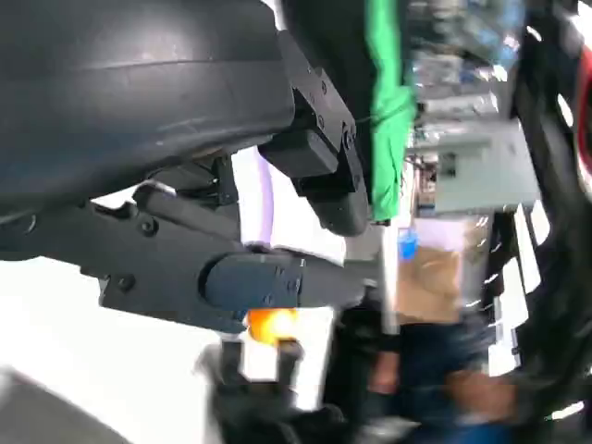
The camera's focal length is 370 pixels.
From where this photo was taken, how far away is the spot at <366, 240>? In mm, please. Roughly is fine.
Approximately 1142 millimeters.
From where this photo was taken, how far away is the spot at <116, 363>? In mm, please. Roughly is fine.
Approximately 264 millimeters.
From where this photo was taken, how far away is the spot at <388, 114>? In mm, please. Roughly is fine.
Approximately 921 millimeters.
From where this photo was taken, how far away is the spot at <448, 149>? In mm, please. Roughly is fine.
Approximately 1517 millimeters.
From where this photo was taken, how far away is the spot at <576, 40>? In mm, please. Roughly is fine.
Approximately 4208 millimeters.
